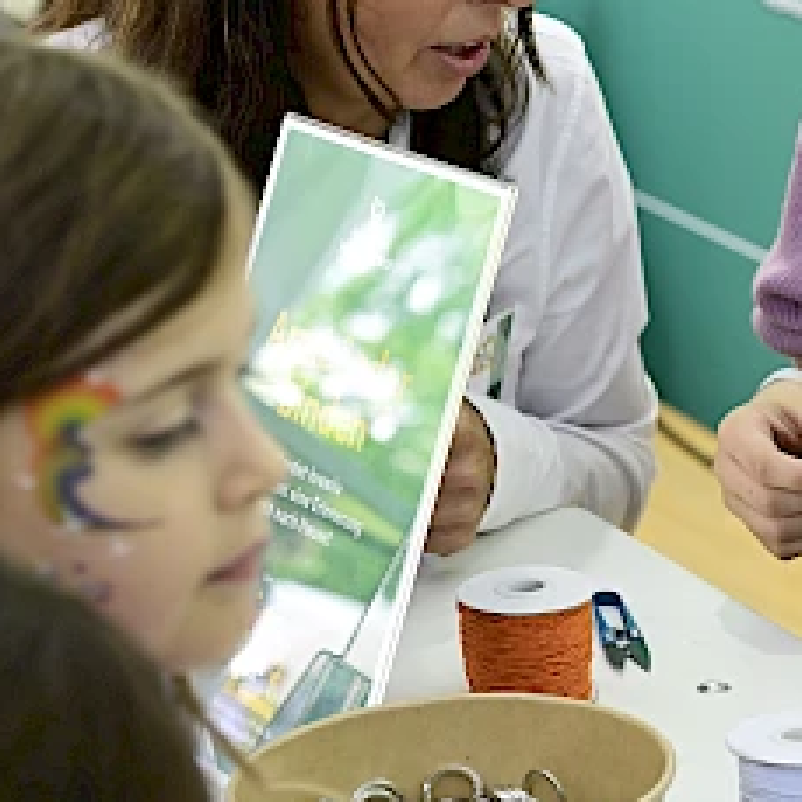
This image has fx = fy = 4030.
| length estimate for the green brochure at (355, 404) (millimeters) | 262 |
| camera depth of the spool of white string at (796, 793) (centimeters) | 168.5 |
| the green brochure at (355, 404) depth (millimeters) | 1850 |
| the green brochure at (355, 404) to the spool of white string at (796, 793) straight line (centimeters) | 30.3 |
